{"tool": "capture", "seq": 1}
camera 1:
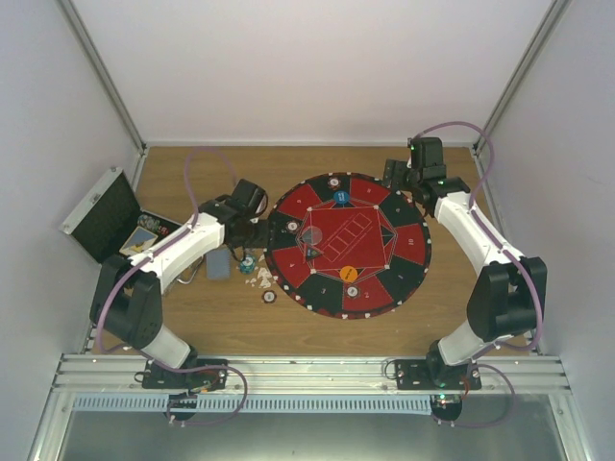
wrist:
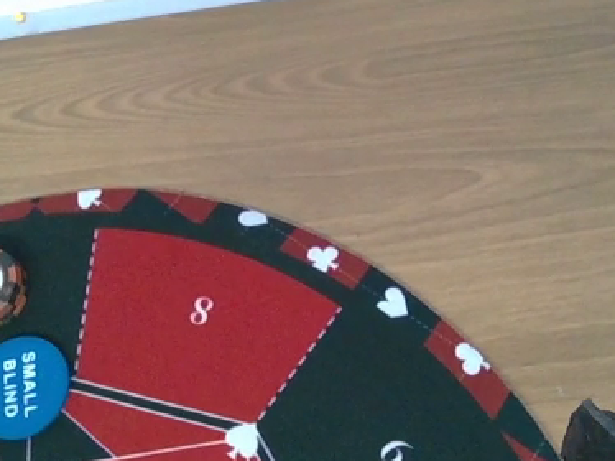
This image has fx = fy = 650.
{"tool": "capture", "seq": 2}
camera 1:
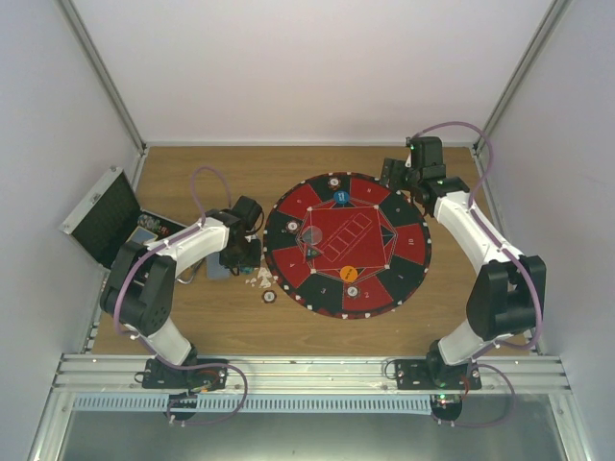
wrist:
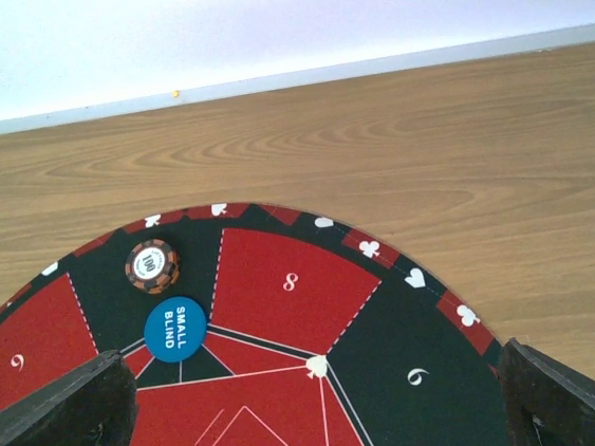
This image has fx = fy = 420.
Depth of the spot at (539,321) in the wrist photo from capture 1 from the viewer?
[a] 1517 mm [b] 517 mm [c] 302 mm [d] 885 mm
[c] 302 mm
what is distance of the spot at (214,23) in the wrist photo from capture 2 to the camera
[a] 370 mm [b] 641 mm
[a] 370 mm
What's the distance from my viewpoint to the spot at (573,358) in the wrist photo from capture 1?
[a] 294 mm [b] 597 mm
[a] 294 mm
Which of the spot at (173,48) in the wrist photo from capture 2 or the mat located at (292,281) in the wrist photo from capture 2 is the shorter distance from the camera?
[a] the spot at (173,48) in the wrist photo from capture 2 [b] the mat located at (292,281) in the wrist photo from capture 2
[b] the mat located at (292,281) in the wrist photo from capture 2
